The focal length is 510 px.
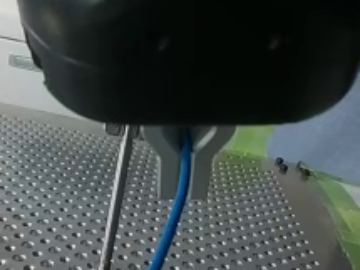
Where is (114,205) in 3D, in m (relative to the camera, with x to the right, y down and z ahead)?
(-0.043, 0.046, 0.328)

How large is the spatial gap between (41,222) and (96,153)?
0.198m

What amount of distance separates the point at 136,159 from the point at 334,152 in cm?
45.7

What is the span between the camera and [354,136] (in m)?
0.950

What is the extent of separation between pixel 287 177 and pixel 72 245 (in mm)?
362

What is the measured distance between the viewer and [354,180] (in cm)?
87.1

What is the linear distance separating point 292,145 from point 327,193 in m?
0.311

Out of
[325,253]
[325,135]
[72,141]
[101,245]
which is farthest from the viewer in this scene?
[325,135]

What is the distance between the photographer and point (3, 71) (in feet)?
3.816

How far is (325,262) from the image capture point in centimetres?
44.4

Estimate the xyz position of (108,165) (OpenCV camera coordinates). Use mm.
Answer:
(-80, 33, 562)

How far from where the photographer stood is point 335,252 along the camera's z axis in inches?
18.50

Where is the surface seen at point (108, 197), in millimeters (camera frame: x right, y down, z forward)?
(-69, 59, 480)

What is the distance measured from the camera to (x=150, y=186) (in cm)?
52.5

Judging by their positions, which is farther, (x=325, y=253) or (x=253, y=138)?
(x=253, y=138)

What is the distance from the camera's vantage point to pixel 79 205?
446 millimetres

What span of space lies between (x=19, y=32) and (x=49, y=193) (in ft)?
2.624

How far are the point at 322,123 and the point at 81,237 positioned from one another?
690 mm

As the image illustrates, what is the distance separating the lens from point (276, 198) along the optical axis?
1.886ft

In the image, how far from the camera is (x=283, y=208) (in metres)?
0.548

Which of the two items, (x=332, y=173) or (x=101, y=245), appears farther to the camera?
(x=332, y=173)

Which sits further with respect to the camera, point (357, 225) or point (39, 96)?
point (39, 96)

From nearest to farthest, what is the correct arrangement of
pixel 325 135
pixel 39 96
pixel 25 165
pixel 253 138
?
pixel 25 165 → pixel 253 138 → pixel 325 135 → pixel 39 96
